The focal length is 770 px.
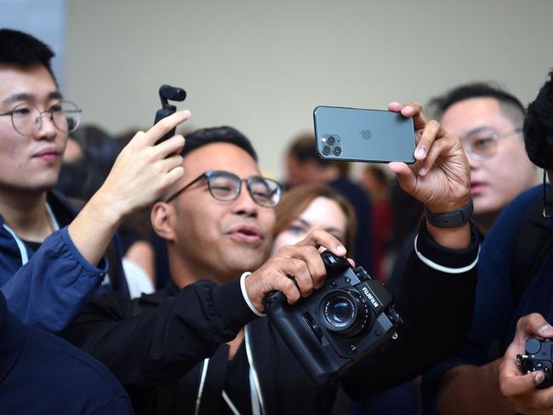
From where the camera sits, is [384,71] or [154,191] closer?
[154,191]

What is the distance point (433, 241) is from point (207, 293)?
17.0 inches

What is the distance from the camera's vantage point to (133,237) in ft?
8.84

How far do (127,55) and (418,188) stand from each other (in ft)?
12.7

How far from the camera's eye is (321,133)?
53.1 inches

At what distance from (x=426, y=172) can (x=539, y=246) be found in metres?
0.30

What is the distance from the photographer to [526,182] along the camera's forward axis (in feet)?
7.20

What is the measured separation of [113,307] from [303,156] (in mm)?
2589

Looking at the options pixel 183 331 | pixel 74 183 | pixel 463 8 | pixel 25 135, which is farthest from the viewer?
pixel 463 8

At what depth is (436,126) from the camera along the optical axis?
140 centimetres

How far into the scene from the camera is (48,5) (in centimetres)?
494

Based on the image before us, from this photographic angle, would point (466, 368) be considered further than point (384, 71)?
No

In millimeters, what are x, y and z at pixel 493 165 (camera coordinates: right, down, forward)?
(615, -120, 2178)

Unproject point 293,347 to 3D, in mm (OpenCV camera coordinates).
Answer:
(28, 239, 1307)

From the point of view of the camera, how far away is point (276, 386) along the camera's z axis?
1569 mm

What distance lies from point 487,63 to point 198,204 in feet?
9.61

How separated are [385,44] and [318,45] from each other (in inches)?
16.6

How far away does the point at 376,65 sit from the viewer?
16.0 ft

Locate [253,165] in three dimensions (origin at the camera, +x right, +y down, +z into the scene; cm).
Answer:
(-6, -11, 196)

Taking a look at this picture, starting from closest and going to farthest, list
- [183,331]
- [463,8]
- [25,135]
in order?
[183,331] < [25,135] < [463,8]

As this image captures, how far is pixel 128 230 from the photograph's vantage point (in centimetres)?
273

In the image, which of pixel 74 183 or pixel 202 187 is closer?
pixel 202 187

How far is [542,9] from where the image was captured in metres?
4.01
